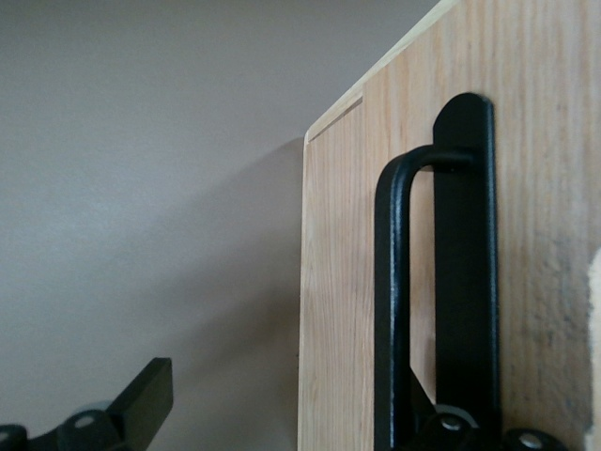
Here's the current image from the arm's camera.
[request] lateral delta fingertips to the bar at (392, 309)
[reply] Right by 3.8 centimeters
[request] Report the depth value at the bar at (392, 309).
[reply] 10.6 centimeters
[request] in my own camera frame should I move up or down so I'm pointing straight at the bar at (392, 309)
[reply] Up
